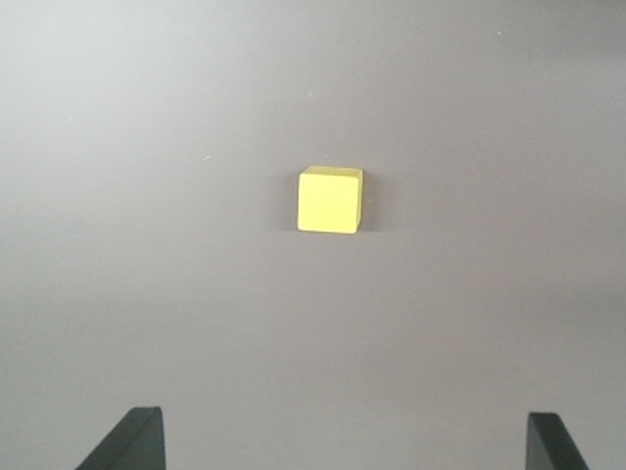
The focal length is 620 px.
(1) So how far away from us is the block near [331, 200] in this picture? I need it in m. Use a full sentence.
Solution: Along the camera's viewing axis, the block near [331, 200] is 0.52 m out.
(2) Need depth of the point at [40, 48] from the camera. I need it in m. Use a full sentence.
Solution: The estimated depth of the point at [40, 48] from the camera is 0.58 m.
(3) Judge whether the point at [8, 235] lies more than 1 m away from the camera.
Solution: No.
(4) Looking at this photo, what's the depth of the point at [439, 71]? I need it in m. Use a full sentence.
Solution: Relative to the camera, the point at [439, 71] sits at a depth of 0.53 m.
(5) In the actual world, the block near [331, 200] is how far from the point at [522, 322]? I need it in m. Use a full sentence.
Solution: A string stretched from the block near [331, 200] to the point at [522, 322] would measure 0.22 m.
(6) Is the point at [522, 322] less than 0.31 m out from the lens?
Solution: No.
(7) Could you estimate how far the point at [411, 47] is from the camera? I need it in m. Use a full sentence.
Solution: Along the camera's viewing axis, the point at [411, 47] is 0.52 m out.
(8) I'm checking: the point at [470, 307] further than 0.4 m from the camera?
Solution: Yes.
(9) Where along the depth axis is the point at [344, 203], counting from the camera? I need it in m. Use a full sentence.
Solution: The point at [344, 203] appears at a camera distance of 0.52 m.
